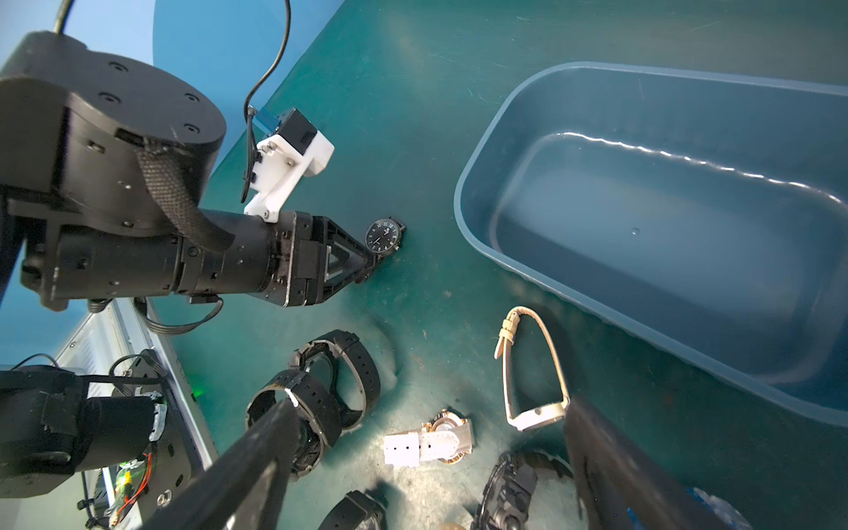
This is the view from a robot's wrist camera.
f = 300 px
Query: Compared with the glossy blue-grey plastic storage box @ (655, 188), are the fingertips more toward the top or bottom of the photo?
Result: bottom
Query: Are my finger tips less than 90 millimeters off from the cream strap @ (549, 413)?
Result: no
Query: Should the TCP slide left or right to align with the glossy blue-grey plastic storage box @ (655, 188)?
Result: right
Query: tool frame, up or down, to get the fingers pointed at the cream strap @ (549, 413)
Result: down
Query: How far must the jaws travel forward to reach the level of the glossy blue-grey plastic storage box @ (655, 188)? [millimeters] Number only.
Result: 174
